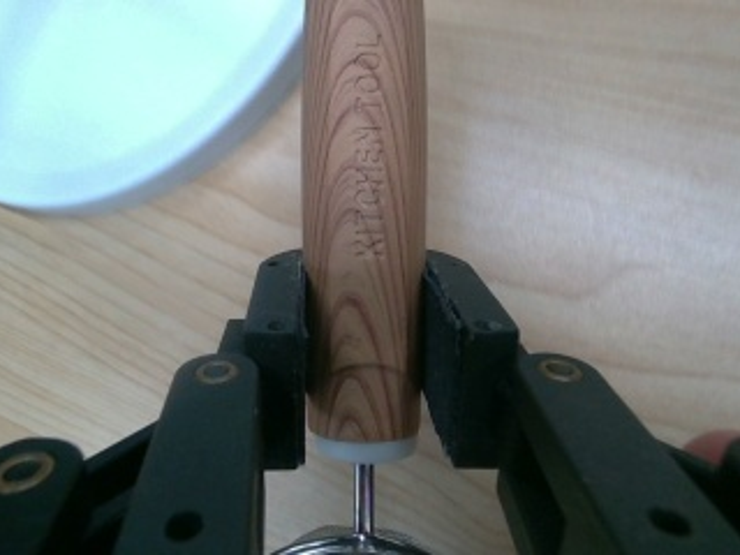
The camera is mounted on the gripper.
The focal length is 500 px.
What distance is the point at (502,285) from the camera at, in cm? 13
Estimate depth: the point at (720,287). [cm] 12
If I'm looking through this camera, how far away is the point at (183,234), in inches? 6
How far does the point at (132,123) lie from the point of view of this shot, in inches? 6
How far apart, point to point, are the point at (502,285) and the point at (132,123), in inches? 5
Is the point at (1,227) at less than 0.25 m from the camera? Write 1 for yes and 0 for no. 1
